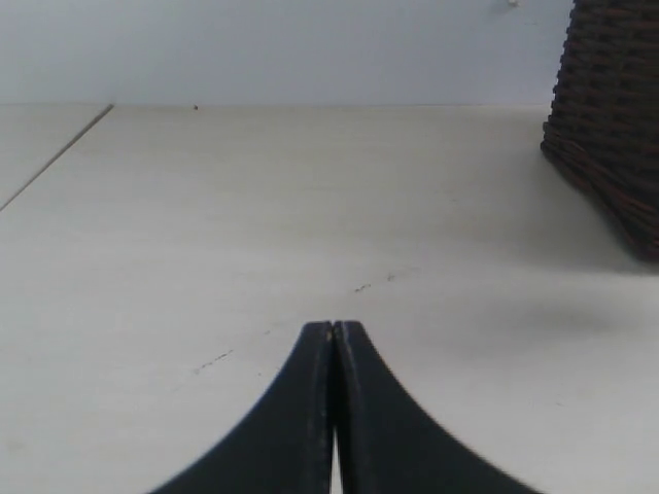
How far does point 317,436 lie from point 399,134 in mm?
543

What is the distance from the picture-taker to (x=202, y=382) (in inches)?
12.23

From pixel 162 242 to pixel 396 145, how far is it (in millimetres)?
277

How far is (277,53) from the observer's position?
0.628m

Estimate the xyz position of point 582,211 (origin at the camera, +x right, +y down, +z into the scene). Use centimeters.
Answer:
(22.4, -1.1, 45.0)

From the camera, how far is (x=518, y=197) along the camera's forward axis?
0.474 m

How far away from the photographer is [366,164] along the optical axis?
1.750 ft

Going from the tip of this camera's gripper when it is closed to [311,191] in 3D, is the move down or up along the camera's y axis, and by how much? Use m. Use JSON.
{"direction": "up", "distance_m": 0.063}

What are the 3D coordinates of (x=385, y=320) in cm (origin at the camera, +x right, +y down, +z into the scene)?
(4.0, 6.6, 34.9)

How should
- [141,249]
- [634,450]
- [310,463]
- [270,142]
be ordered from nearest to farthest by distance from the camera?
[310,463], [634,450], [141,249], [270,142]

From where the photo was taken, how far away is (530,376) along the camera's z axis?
309 mm

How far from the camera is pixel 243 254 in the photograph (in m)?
0.412

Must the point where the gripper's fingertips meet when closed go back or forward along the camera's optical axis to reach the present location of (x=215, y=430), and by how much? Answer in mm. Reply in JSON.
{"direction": "forward", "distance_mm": 164}

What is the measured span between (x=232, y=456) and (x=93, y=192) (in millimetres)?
484

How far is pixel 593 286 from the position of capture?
1.220ft

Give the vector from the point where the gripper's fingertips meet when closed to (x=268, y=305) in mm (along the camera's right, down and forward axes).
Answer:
(-44, 26, 244)

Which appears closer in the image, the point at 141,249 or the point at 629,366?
the point at 629,366

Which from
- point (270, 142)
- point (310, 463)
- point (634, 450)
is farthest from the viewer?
point (270, 142)

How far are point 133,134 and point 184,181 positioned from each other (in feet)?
0.467

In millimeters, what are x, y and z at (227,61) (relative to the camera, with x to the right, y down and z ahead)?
(-126, -204, 637)

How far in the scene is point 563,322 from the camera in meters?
0.344

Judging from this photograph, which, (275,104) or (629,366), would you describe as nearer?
(629,366)

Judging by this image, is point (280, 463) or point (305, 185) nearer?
point (280, 463)

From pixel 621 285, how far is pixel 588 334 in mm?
64

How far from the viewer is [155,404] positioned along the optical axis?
0.298m

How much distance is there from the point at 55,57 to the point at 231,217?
37.5 cm

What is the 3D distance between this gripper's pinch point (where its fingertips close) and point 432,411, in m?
0.196
